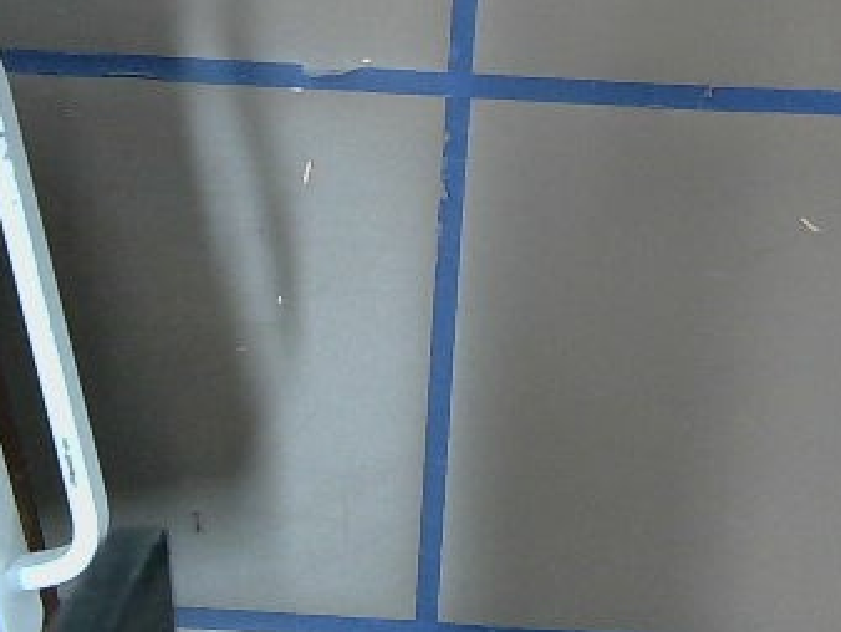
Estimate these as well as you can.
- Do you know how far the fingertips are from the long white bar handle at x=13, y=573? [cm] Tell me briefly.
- Looks like 22.9 centimetres.
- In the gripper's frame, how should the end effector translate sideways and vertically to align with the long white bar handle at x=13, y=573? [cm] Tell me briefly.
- Go 13.8 centimetres left and 8.5 centimetres down.
